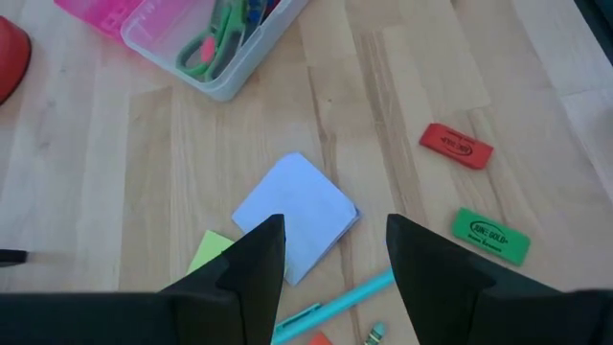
In a selfie-style mirrored version of this photo, is the red block at (x=466, y=149) on the right side?
Answer:
No
Which side of the photo is the red block at (x=466, y=149) not on, right or left?
Answer:
Left
Which side, left or right, should the arm veer to deliberately nudge the green block at (x=482, y=231)?
Answer:
Right
